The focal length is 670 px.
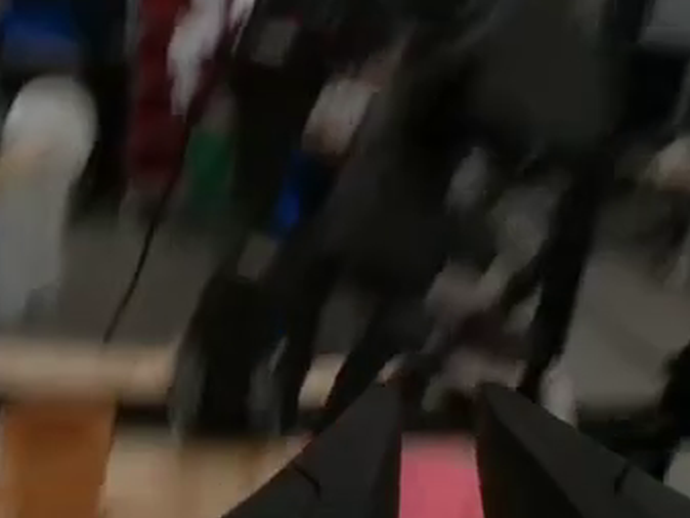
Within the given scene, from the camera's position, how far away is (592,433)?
2.600ft

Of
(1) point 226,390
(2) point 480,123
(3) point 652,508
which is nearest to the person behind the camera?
(3) point 652,508

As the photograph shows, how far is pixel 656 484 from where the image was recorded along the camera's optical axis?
0.066m

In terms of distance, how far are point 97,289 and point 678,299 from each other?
9.101ft

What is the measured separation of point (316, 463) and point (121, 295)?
2897mm

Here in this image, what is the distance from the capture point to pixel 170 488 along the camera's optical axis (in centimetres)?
62.1

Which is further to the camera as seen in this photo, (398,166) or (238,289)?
(238,289)

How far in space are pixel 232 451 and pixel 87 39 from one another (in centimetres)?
321.6

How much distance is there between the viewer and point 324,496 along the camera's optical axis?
0.065 metres

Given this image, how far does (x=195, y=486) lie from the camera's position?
629 mm

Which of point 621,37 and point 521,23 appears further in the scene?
point 621,37

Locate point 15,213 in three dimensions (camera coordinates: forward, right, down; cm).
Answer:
(248.6, -118.8, -15.9)

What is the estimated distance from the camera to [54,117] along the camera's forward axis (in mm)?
2531

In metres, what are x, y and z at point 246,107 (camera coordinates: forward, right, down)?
(0.571, -0.081, -0.126)

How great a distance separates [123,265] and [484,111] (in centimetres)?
306.1

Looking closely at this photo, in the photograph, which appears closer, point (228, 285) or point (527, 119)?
point (527, 119)

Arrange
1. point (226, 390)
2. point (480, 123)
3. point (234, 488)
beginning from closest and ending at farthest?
point (480, 123) < point (234, 488) < point (226, 390)

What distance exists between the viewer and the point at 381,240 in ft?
1.002

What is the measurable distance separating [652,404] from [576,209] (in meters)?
0.327

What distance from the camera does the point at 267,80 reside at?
55.5cm

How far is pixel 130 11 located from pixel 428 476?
10.809ft

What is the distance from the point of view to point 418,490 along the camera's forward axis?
621mm

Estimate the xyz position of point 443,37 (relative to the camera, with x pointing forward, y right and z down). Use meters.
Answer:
(0.299, 0.044, -0.098)
